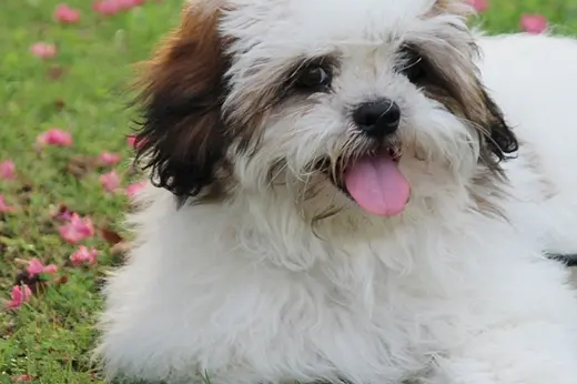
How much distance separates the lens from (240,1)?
3334 millimetres

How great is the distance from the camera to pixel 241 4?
3332mm

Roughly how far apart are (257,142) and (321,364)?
0.65 metres

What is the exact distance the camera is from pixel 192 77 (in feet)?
11.2

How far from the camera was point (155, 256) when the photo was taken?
12.4 ft

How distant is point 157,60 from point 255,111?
431 mm

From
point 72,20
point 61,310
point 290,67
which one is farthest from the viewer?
point 72,20

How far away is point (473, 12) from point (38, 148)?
8.34ft

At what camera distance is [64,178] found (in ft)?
17.4

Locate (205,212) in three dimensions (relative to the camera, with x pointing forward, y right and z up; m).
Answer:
(3.59, -0.21, -0.05)

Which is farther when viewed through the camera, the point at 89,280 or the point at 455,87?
the point at 89,280

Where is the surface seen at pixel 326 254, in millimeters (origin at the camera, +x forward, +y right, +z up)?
(3573, 96, -157)

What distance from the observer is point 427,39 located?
10.8 ft

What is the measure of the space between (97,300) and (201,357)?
85 cm

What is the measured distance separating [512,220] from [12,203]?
2.03m

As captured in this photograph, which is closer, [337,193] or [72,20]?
[337,193]

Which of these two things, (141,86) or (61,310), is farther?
(61,310)

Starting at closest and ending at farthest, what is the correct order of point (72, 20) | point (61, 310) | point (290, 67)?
1. point (290, 67)
2. point (61, 310)
3. point (72, 20)

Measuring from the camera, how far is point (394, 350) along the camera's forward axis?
364 cm

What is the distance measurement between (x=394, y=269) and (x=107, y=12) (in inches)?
154

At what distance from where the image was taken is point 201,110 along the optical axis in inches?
134

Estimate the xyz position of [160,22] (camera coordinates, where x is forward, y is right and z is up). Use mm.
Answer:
(6975, -627, 829)

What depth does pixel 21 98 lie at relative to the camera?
610 centimetres
